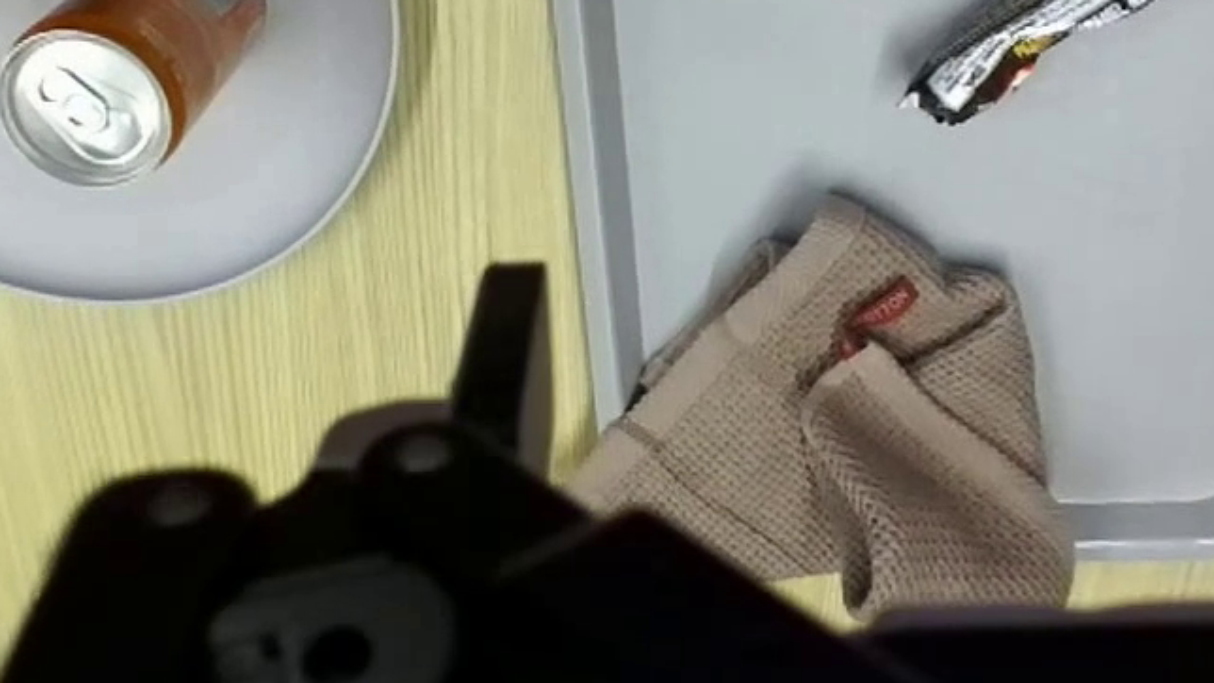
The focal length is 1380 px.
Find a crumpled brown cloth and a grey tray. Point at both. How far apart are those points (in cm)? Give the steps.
Crumpled brown cloth: at (839, 414), depth ~ 54.2 cm
Grey tray: at (1181, 283), depth ~ 54.8 cm
Gap in the image plane ~ 14.6 cm
Depth gap = 54.8 - 54.2 = 0.6 cm
Distance = sqrt(gap in the image plane**2 + depth gap**2) = sqrt(14.6**2 + 0.6**2) = 14.6 cm
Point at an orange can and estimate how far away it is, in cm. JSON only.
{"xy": [181, 10], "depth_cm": 45.2}
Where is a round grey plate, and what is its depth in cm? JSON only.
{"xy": [272, 112], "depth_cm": 53.7}
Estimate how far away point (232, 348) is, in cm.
59.3
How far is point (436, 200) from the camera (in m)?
0.556
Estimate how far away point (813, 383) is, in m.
0.555
